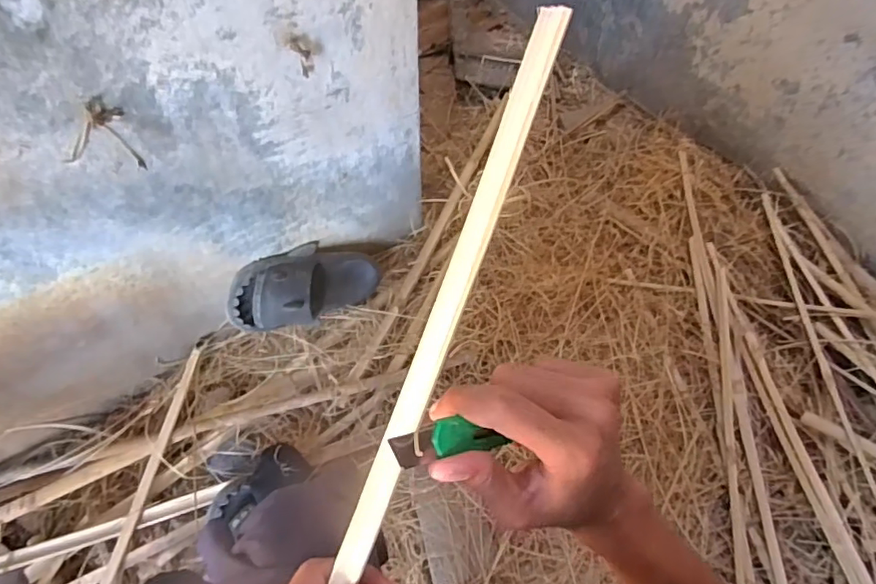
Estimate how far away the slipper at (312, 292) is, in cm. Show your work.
Edge pixels: (226, 314), (375, 264)
True size across the view ≈ 27.8 cm
Size in the image = √((375 − 226)² + (314 − 264)²) = 157 px
Focal length ≈ 550 px
Distance from the camera = focal length × true size / size in the image = 550 × 27.8 / 157 = 97.4 cm
